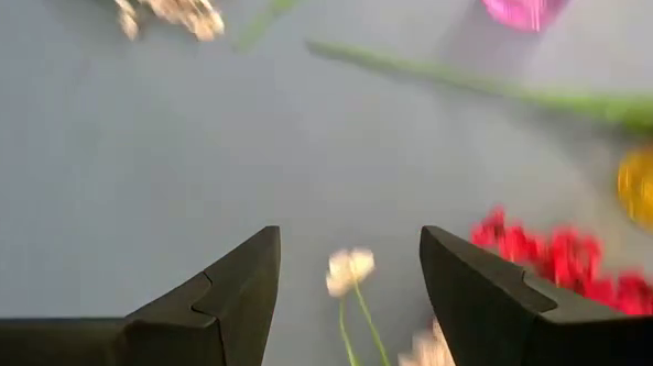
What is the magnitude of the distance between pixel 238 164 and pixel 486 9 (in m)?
0.26

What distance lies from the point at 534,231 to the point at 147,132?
1.003 ft

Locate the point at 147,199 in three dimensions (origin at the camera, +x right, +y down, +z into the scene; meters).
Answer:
(-0.136, 0.013, 0.270)

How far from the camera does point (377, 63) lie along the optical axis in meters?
0.30

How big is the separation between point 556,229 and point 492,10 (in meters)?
0.20

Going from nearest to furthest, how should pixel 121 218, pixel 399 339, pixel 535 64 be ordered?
pixel 399 339 < pixel 121 218 < pixel 535 64

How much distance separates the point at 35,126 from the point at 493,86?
38.2 centimetres

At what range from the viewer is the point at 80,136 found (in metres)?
0.29

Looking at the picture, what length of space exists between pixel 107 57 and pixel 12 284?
197 mm

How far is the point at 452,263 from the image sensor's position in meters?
0.09

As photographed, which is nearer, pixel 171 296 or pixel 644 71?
pixel 171 296

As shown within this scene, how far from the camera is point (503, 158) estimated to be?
273mm

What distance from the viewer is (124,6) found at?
0.32 meters

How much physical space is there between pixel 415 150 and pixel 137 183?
21.7cm

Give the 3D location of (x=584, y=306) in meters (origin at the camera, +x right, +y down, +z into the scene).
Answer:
(0.045, 0.022, 0.062)

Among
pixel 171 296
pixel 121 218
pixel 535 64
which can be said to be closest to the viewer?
pixel 171 296

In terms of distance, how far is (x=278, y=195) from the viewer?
0.27 m

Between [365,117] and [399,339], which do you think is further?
[365,117]

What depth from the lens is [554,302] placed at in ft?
0.20

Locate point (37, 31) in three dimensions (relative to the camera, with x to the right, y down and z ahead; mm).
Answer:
(-267, -141, 326)

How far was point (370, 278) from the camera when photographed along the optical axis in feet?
0.81

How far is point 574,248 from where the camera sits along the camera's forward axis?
0.774 ft
